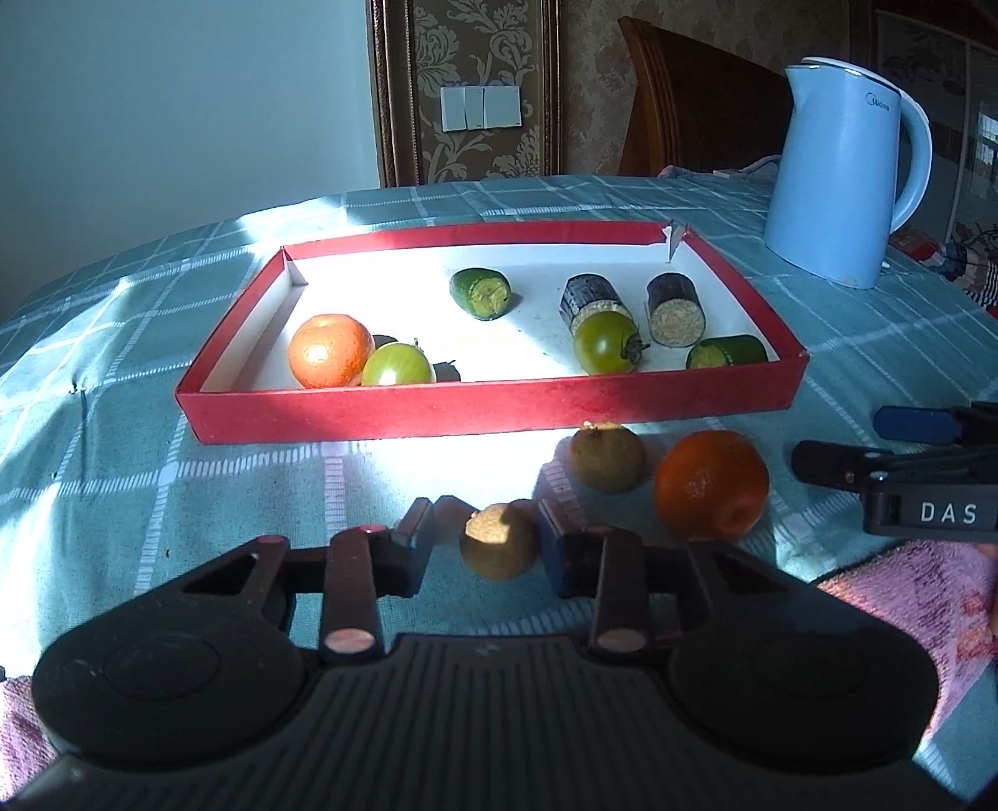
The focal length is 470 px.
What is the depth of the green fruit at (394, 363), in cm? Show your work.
Actual size ~ 2.8 cm
Edge pixels: (365, 364), (428, 362)
Apparent size = sqrt((428 - 365)**2 + (364 - 362)**2) = 63 px
Depth = focal length * actual size / apparent size = 470 * 2.8 / 63 = 20.9 cm
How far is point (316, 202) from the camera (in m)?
0.543
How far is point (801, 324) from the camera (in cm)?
28.9
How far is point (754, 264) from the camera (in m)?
0.379
